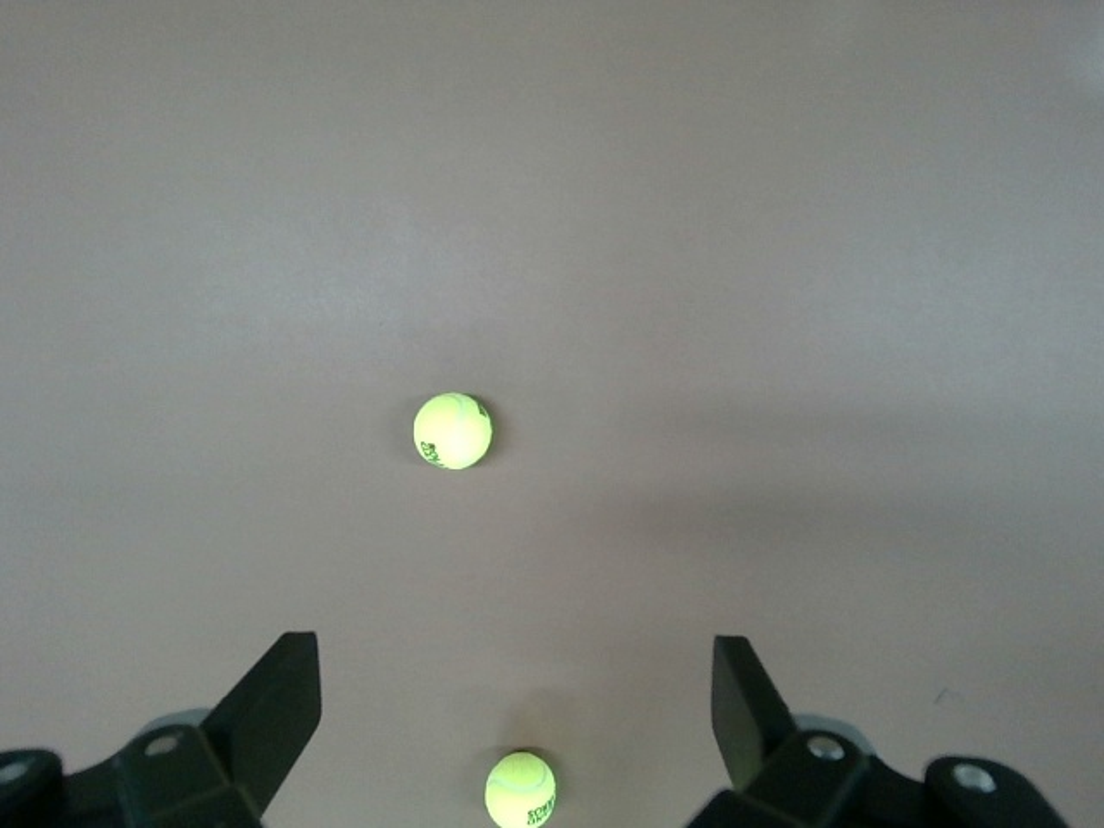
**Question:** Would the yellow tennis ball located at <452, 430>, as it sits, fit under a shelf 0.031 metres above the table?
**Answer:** No.

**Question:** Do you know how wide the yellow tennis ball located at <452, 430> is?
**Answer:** 0.066 metres.

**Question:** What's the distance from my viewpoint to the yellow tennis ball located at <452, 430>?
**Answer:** 0.579 metres.

